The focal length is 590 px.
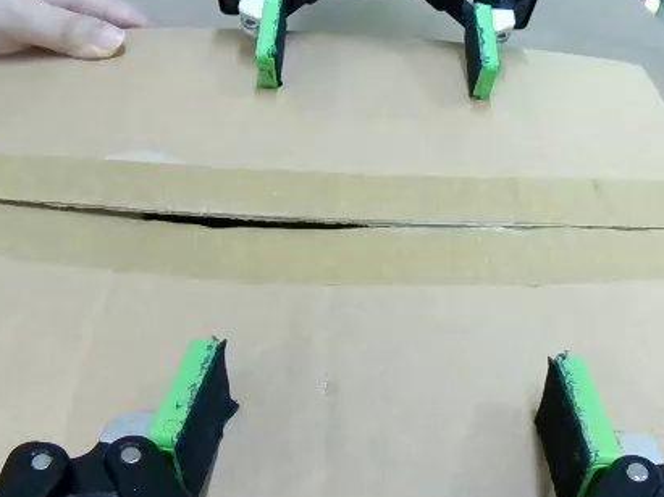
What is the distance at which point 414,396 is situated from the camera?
144 mm

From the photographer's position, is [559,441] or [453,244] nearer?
[559,441]

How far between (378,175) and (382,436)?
0.098m

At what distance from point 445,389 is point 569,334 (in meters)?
0.041

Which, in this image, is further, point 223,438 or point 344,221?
point 344,221

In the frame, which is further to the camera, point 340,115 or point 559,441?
point 340,115

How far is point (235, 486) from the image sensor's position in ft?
0.418

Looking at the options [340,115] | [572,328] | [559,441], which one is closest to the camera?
[559,441]

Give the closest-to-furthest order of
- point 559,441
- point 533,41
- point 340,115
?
point 559,441
point 340,115
point 533,41

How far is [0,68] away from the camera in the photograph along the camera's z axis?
0.250 m

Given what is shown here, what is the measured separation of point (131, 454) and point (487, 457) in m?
0.082

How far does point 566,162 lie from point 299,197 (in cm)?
10.2

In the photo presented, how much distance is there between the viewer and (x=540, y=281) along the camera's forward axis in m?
0.169

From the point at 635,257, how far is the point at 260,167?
0.438 feet

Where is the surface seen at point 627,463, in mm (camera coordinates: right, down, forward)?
(53, 39, 91)

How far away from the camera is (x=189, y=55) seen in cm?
25.4

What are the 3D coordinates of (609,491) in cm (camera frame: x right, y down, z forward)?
(4.6, 4.2, 8.5)

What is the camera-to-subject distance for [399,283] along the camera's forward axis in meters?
0.168

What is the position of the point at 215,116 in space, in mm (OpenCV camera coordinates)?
(-46, -52, 225)

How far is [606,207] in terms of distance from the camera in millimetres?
193

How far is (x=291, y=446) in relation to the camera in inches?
5.30

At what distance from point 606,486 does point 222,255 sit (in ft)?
0.418

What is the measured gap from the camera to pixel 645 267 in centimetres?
17.4
